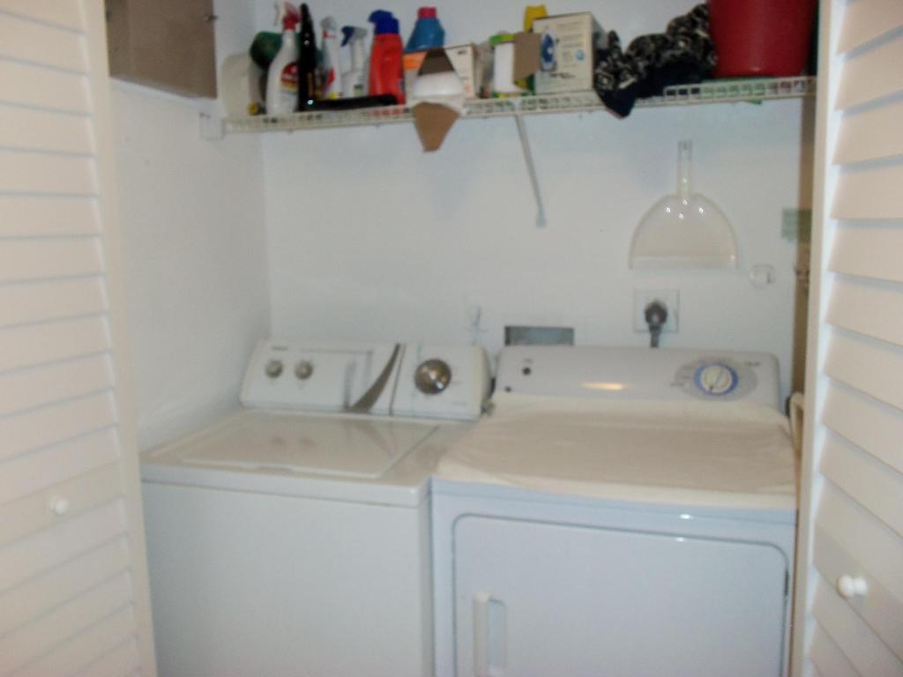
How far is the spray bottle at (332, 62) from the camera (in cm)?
196.8
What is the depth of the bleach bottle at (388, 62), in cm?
185.2
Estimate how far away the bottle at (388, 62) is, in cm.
185.2
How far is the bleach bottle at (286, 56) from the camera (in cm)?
193.0
